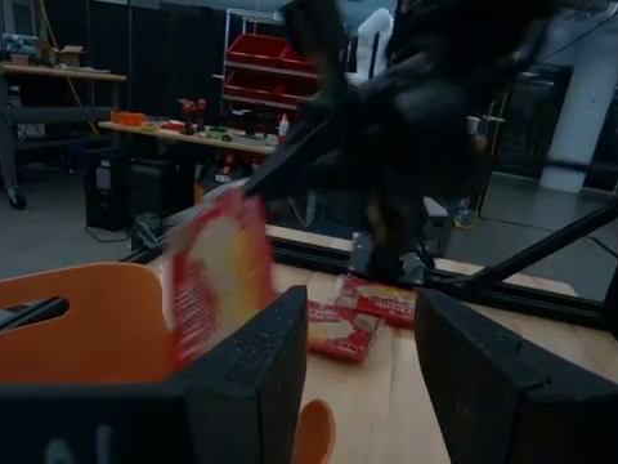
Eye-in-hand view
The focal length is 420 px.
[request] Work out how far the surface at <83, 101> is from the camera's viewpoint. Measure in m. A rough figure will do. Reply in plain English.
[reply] The z-distance from the camera to the surface at <83, 101> is 4.0 metres.
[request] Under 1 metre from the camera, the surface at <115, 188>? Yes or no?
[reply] no
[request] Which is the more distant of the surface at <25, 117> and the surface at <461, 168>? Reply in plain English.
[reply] Between the surface at <461, 168> and the surface at <25, 117>, the one that lies farther from the camera is the surface at <25, 117>.
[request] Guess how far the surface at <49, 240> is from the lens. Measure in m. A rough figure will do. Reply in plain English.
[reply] Looking through the camera, the surface at <49, 240> is about 2.8 metres away.
